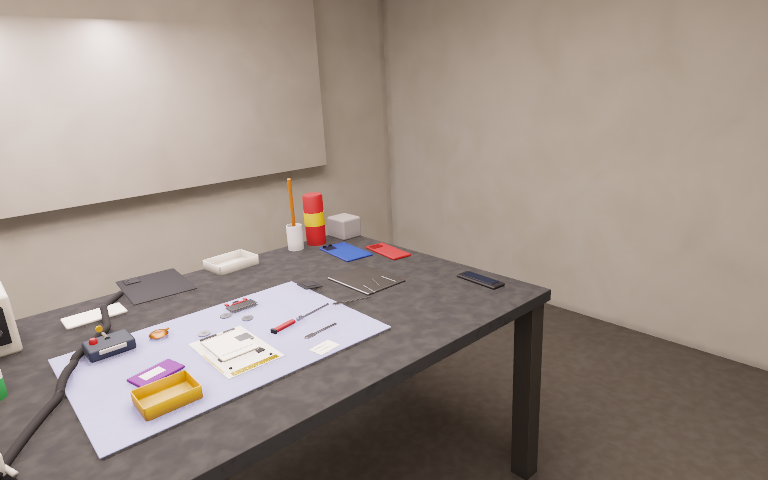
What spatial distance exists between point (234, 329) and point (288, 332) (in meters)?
0.164

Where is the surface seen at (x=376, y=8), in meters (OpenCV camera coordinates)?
(-0.056, -1.734, 3.841)

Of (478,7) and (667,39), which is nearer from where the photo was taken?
(667,39)

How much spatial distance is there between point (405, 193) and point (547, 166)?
4.299 ft

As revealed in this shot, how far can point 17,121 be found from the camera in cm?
244.0

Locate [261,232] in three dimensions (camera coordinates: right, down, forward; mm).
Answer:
(-847, -52, 3545)

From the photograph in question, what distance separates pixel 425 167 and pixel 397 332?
2.587m

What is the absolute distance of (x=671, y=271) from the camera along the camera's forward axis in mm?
2724

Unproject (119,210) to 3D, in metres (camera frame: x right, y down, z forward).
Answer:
(-1.505, -0.168, 2.917)

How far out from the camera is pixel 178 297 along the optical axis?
181.6cm

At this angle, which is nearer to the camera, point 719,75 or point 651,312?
point 719,75

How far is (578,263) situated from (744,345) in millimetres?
920

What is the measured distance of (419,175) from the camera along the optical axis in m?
3.980

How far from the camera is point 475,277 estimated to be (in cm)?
181.3

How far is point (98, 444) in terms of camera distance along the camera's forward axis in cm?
105.1

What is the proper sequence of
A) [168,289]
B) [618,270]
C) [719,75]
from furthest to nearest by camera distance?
[618,270] → [719,75] → [168,289]

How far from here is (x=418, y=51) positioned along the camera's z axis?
3.698 metres

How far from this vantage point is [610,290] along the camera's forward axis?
300.8 centimetres

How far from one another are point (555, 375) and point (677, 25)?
1.784 m

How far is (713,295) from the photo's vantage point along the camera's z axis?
2596 millimetres

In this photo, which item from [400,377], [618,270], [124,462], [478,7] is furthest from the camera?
[478,7]

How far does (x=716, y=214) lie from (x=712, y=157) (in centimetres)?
27.9

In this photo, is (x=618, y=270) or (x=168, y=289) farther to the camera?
(x=618, y=270)
